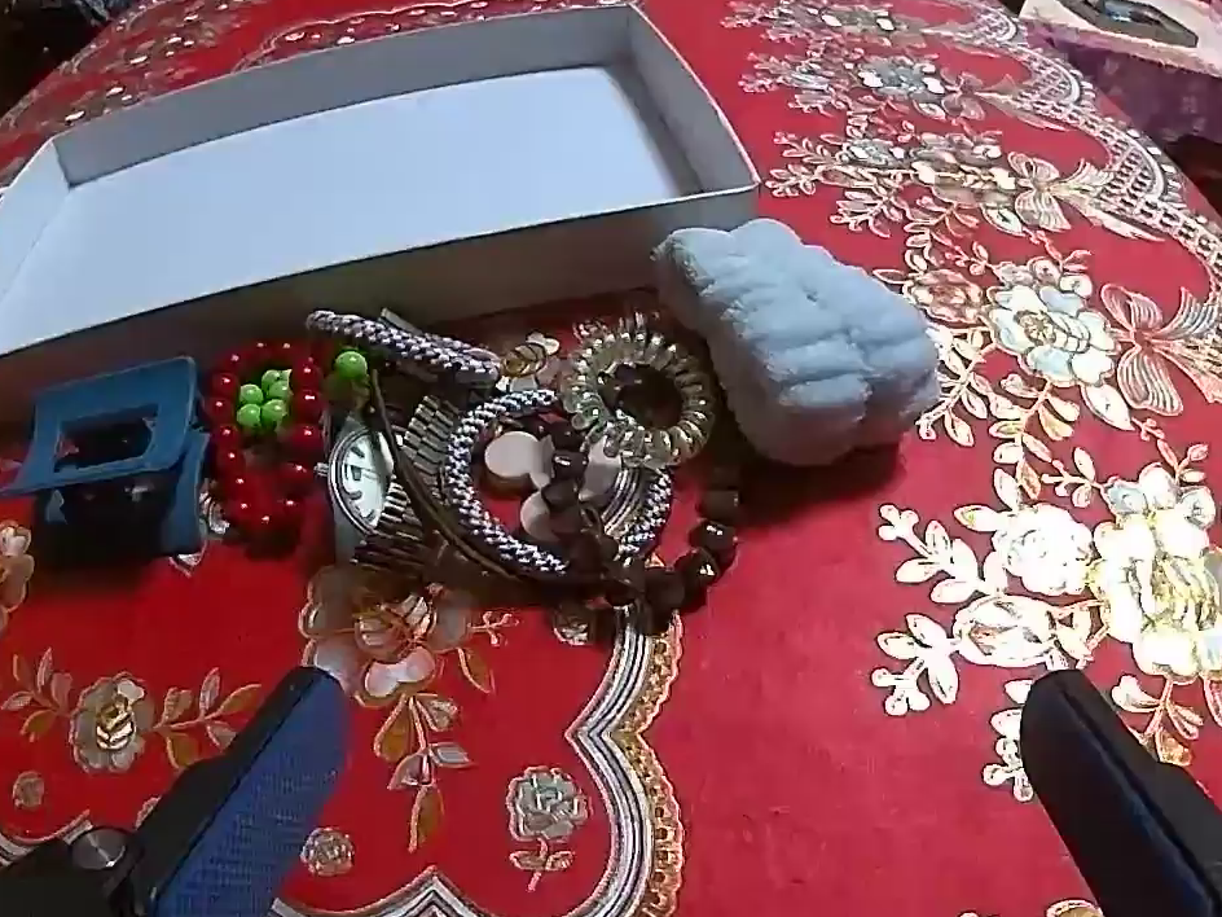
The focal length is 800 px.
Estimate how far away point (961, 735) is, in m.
0.16
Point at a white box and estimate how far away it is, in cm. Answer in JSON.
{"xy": [467, 170], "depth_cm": 31.4}
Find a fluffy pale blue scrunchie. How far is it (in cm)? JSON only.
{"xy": [827, 363], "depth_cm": 18.6}
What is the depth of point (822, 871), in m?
0.14
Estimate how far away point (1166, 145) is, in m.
1.53
